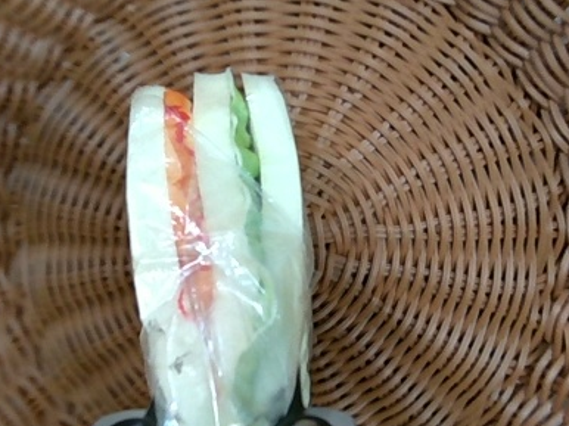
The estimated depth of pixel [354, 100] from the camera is 21.4 cm.
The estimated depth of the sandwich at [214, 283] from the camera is 13.5 cm.
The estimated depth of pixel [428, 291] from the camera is 22.3 cm.
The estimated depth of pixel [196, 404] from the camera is 12.7 cm.
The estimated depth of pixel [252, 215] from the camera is 14.4 cm.
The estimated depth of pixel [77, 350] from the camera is 23.4 cm.
